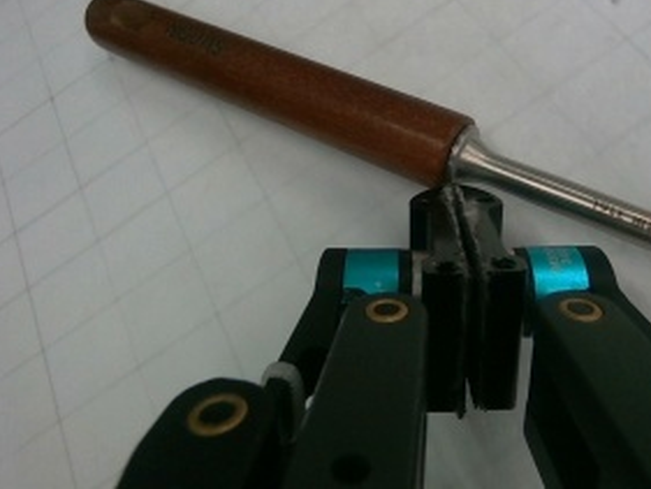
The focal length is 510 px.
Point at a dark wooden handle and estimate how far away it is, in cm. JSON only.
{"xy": [371, 121], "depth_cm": 11.7}
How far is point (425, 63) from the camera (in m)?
0.13
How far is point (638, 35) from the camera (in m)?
0.12
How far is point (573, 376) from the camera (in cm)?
6.1
